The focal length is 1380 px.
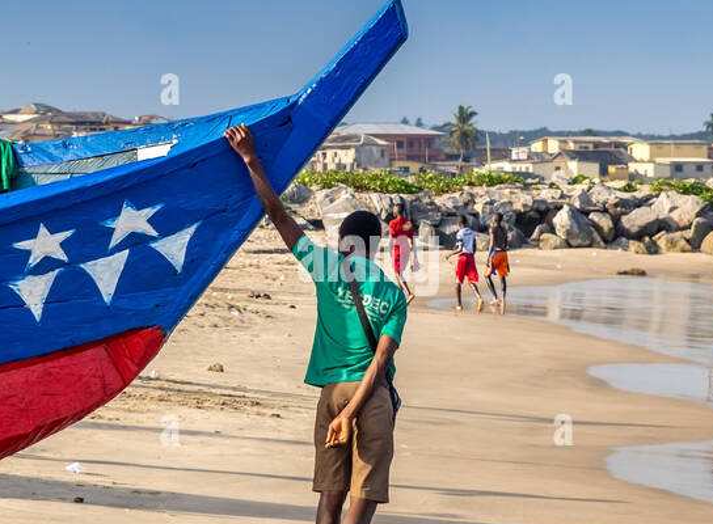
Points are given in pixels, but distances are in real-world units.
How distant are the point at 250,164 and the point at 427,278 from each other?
26.8m

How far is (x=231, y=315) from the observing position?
2147cm

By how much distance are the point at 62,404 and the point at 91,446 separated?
11.1ft

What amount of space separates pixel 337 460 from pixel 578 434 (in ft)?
24.0

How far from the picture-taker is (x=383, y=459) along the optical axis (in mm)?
5995

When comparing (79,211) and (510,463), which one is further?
(510,463)

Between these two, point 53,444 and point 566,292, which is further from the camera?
point 566,292

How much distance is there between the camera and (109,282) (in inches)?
276

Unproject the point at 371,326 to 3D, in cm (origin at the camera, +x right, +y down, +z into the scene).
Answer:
(7, 28, 599)

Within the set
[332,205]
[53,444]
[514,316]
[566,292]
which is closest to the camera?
[53,444]

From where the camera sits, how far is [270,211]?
6.42 metres

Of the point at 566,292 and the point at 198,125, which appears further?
the point at 566,292

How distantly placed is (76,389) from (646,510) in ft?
14.6

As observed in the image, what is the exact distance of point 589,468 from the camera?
1121 centimetres

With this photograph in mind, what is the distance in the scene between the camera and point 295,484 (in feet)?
31.4

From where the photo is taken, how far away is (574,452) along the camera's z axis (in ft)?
39.1

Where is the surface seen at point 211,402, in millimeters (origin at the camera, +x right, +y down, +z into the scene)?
(-1343, 1308, 12787)

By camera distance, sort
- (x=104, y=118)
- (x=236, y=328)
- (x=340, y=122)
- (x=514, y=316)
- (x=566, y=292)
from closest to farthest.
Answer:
(x=340, y=122) < (x=236, y=328) < (x=514, y=316) < (x=566, y=292) < (x=104, y=118)

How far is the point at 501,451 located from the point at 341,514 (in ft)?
18.1

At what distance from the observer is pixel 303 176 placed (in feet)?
201

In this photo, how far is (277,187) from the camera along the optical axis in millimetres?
7011

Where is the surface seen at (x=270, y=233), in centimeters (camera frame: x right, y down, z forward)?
(-265, -86, 4276)

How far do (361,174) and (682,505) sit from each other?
45610 millimetres
